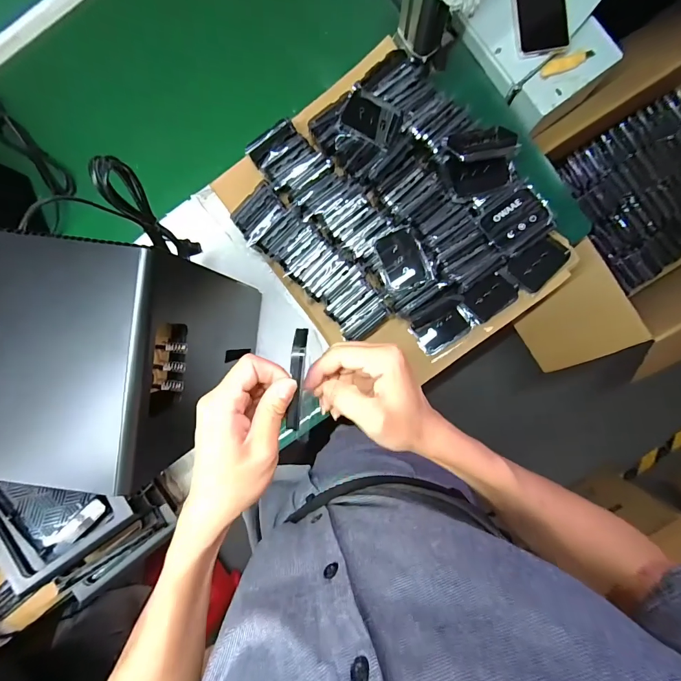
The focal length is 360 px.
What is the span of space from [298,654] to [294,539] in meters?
0.11

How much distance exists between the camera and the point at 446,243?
0.55 meters

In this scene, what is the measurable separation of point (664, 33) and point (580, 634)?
1106 millimetres

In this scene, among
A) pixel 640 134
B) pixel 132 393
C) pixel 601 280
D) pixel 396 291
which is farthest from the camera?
pixel 640 134

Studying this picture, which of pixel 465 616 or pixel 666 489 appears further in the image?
pixel 666 489

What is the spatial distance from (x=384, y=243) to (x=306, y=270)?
126 mm

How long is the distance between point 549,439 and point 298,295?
1346 millimetres

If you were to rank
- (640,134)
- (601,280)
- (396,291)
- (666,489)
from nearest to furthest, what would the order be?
(396,291), (601,280), (640,134), (666,489)

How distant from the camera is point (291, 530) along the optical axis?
324mm

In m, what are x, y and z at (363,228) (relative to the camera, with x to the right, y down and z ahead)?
(0.036, -0.174, 0.564)

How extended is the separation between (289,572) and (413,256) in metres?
0.43

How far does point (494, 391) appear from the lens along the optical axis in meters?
1.56

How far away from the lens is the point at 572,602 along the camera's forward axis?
0.642ft

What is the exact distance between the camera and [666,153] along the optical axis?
33.14 inches

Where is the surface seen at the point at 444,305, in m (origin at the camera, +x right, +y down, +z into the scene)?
(0.157, -0.052, 0.552)

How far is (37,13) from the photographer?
0.67 metres

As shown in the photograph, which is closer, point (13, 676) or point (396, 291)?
point (396, 291)

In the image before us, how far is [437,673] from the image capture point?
0.17 meters

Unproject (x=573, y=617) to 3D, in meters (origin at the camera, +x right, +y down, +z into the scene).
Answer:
(0.120, 0.142, 0.187)

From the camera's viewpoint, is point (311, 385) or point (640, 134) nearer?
point (311, 385)

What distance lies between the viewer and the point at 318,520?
32.3cm

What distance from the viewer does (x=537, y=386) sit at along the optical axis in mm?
1459

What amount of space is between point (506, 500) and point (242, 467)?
23.1 centimetres
